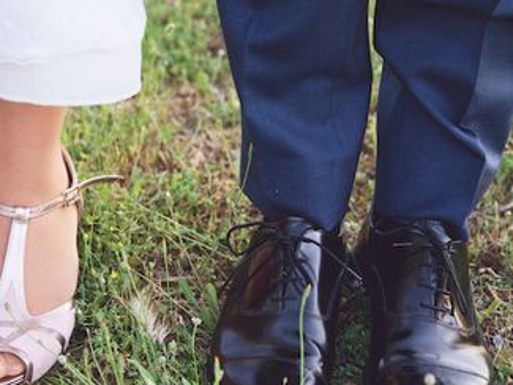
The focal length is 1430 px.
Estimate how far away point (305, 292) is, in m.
1.193
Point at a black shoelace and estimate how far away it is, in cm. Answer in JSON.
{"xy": [284, 254], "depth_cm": 121.6}
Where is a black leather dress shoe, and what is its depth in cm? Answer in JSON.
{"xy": [425, 338], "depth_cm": 117.7}
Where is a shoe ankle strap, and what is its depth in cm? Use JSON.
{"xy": [54, 202], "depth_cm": 124.0}
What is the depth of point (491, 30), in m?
1.149
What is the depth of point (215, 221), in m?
1.392
